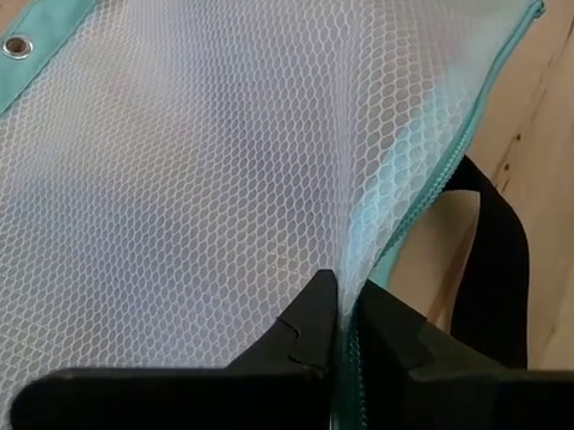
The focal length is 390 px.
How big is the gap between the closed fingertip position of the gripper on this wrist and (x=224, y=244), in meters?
0.090

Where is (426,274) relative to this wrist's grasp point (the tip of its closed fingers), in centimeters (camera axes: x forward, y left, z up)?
(14.0, -7.6, -1.9)

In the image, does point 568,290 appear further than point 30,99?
Yes

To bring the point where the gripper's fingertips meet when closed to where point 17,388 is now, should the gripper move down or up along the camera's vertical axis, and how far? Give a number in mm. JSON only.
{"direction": "down", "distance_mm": 57}

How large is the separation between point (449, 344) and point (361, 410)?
28 mm

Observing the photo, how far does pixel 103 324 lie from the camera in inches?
7.24

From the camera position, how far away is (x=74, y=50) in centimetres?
21.1

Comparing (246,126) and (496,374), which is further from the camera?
(246,126)

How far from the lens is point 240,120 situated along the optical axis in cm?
20.3

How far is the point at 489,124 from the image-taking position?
274 mm

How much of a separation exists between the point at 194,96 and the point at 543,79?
0.871ft

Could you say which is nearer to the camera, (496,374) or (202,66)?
(496,374)

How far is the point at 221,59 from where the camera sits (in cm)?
21.2

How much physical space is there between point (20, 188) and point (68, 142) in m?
0.031

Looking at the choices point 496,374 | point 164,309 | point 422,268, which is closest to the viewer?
point 496,374

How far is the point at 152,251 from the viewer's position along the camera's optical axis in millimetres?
189

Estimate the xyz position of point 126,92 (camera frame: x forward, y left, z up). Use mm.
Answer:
(211, 86, 66)

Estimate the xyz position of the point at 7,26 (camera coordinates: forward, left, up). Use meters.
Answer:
(0.206, 0.144, 0.098)

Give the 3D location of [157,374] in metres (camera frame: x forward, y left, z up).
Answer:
(0.034, 0.011, -0.014)

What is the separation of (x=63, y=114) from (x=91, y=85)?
2.1cm

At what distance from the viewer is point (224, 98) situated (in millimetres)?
208

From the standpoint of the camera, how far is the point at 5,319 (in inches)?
7.17

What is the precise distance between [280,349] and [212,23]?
8.08 inches

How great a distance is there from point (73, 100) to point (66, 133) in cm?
1.8

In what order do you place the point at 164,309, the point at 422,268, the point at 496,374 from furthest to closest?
the point at 422,268
the point at 164,309
the point at 496,374

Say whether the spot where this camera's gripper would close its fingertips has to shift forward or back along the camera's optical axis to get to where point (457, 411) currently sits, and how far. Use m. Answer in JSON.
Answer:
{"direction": "back", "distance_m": 0.065}

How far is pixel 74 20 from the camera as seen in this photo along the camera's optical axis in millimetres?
214
